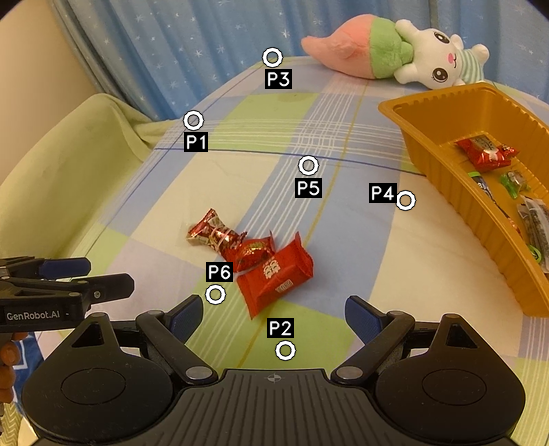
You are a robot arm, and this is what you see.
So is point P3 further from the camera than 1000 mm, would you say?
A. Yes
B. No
B
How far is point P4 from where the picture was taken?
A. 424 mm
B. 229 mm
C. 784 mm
B
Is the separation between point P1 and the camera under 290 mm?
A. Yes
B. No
B
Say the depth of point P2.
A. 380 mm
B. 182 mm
B
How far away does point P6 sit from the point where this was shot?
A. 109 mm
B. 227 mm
B
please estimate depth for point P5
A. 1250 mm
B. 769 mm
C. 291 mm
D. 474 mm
C
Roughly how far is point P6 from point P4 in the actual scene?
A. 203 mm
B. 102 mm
A
